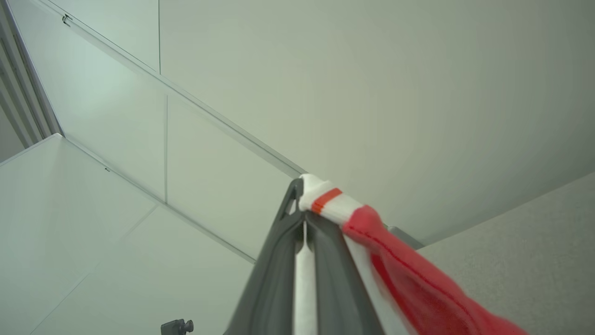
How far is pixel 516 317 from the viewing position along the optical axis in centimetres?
23.6

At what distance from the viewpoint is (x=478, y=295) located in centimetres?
28.7
